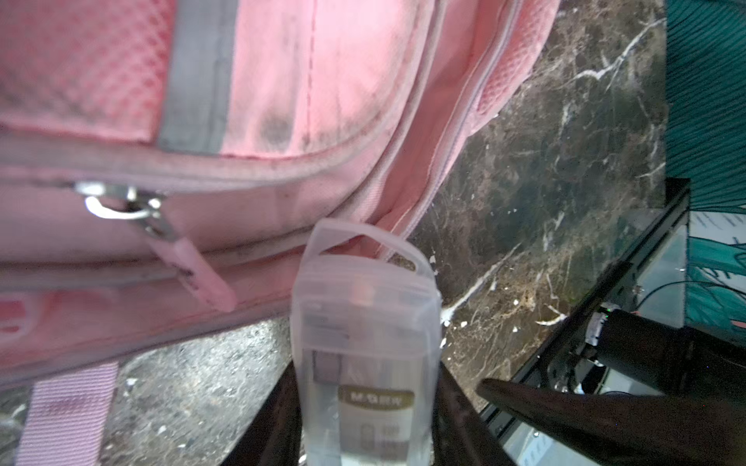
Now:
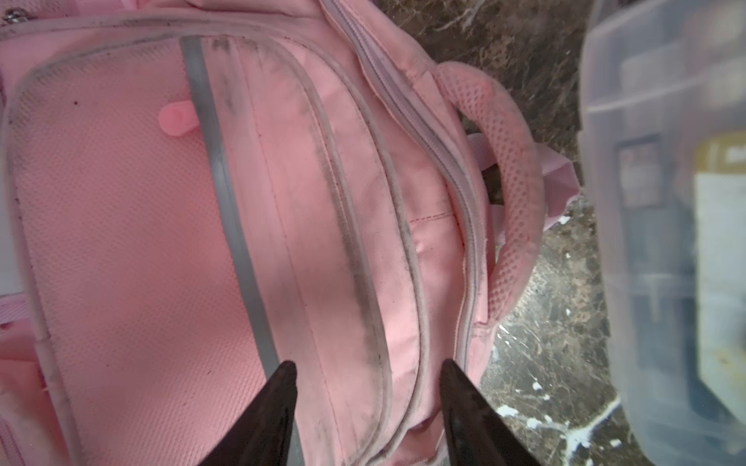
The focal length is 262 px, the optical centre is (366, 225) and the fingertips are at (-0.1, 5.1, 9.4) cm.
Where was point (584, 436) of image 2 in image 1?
[448, 315]
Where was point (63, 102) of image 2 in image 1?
out of view
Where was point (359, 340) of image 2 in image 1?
out of view
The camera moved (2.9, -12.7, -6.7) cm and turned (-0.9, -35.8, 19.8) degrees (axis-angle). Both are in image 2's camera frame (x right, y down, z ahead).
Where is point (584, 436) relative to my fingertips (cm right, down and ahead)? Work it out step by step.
Match in image 1: (448, 315)
Lens distortion: small
Without the rotation = (448, 315) rotated by (0.9, 35.8, -19.8) degrees = (765, 272)
Parallax in x = 765 − 584 = 181 px
Pixels from centre = 765 − 366 = 399 px
Depth = (focal length × move right − pixels from centre × move ahead) / parallax = (262 × 2.9 − 399 × (-6.7)) / 181 = (759.8 − (-2673.3)) / 181 = 3433.1 / 181 = 19.0 cm
Right of the camera ≈ 15.9 cm
Down from the camera ≈ 14.4 cm
Offset = (right, down, depth) − fingertips = (15.9, 14.4, 19.0) − (-0.1, 5.1, 9.4) = (16.0, 9.3, 9.6) cm
Would closing now pinch that exact spot? no
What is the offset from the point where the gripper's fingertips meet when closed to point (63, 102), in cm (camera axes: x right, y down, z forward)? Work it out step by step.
Match in image 1: out of view, so can't triangulate
Depth ≈ 12.5 cm
Right of the camera ≈ -14.5 cm
Down from the camera ≈ -5.5 cm
Offset = (right, down, depth) − fingertips = (-14.5, -5.5, 12.5) − (-0.1, 5.1, 9.4) = (-14.4, -10.6, 3.1) cm
Would closing now pinch that exact spot? no
